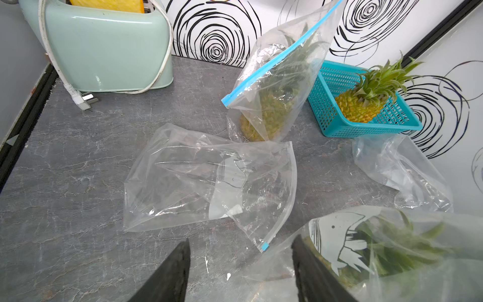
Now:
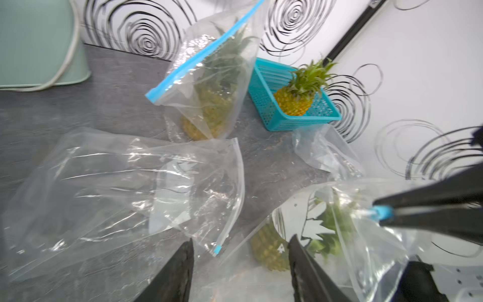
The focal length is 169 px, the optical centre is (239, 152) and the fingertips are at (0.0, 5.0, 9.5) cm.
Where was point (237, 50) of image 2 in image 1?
[304, 57]
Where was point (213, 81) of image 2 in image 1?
[277, 87]
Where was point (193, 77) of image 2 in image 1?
[260, 84]
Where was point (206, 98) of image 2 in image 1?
[267, 102]
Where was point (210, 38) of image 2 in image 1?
[279, 47]
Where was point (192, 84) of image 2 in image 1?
[257, 90]
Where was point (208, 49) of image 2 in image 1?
[278, 58]
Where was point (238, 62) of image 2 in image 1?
[304, 68]
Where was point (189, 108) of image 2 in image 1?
[251, 111]
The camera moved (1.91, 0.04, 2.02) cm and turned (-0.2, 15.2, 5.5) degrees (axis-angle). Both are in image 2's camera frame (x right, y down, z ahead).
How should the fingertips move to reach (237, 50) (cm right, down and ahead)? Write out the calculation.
In image 1: (304, 57)
Lens distortion: small, but non-square pixels can throw off triangulation
Depth by eye ≈ 25.6 cm
Right of the camera ≈ -0.4 cm
Down from the camera ≈ -14.5 cm
Offset = (right, down, depth) - fingertips = (-0.4, -14.5, 25.6) - (0.0, 5.0, 9.5) = (-0.4, -19.5, 16.1) cm
Between the fingers? no
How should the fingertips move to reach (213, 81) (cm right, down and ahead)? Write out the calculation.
In image 1: (277, 87)
Lens distortion: small, but non-square pixels can throw off triangulation
Depth by eye ≈ 26.9 cm
Right of the camera ≈ -4.2 cm
Down from the camera ≈ -10.6 cm
Offset = (right, down, depth) - fingertips = (-4.2, -10.6, 26.9) - (0.0, 5.0, 9.5) = (-4.2, -15.6, 17.4) cm
Between the fingers? no
